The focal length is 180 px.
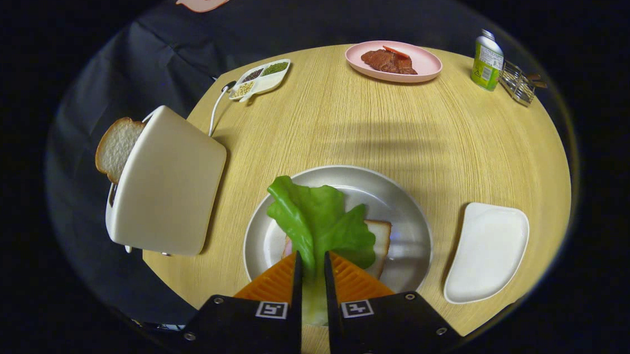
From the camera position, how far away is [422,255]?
0.479 feet

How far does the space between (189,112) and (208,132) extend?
0.613 metres

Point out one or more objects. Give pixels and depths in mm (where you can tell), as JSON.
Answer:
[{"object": "pink plate", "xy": [423, 63], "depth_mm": 263}, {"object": "white tray", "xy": [487, 252]}, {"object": "divided dish", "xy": [261, 78], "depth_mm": 380}, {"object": "cream toaster", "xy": [170, 183], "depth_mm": 185}, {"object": "white cord", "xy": [212, 115]}, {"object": "grey plate", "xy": [396, 202], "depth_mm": 181}]

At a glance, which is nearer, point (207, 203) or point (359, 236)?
point (359, 236)

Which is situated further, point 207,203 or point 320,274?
point 207,203

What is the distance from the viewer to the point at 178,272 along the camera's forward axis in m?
0.247

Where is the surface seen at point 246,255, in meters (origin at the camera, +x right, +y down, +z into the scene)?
(-0.081, 0.107, 0.189)

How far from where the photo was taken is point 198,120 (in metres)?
0.434

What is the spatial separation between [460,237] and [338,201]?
0.149 meters

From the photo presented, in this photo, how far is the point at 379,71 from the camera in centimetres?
27.3

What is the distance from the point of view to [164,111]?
0.162m

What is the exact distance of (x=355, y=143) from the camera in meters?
0.245

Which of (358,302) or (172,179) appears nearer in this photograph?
(358,302)

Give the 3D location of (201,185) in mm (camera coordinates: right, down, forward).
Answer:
(-171, 14, 238)

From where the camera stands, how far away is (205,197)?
246 millimetres

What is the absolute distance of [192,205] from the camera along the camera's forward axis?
22.1cm

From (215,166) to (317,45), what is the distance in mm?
602

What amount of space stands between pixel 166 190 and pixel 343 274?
0.753 ft
